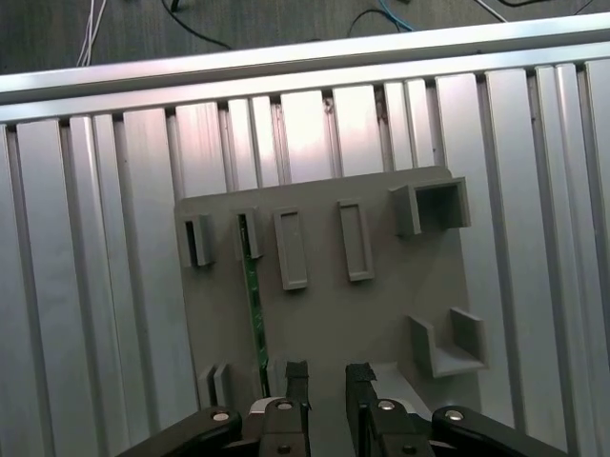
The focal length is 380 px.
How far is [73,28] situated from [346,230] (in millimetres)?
1246

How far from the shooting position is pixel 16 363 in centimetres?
28.0

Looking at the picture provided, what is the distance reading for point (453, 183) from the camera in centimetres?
24.1

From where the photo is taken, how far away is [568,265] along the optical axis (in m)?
0.290

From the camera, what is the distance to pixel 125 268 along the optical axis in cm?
28.3

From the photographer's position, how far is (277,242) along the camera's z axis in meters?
0.266

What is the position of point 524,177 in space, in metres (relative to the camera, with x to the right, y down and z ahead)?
(0.171, -0.044, 0.289)

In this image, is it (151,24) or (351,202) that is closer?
(351,202)

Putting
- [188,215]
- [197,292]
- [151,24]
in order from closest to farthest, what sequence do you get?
[188,215] < [197,292] < [151,24]

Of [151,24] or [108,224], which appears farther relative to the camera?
[151,24]

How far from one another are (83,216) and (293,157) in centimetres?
16.4

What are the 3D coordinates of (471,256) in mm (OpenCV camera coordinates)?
(128, 17, 287)

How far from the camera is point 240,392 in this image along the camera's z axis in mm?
276

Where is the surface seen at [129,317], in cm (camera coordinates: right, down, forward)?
(-13.1, 6.3, 28.2)

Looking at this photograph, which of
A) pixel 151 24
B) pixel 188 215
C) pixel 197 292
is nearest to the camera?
pixel 188 215

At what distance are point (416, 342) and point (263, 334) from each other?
0.109 m

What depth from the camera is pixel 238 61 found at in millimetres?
282

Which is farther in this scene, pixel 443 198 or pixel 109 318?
pixel 109 318

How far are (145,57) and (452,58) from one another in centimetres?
106.7

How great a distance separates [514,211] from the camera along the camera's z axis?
11.38 inches

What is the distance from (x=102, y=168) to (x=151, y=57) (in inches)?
38.78

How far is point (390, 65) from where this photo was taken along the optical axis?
0.286 m

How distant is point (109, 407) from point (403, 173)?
28.2 centimetres
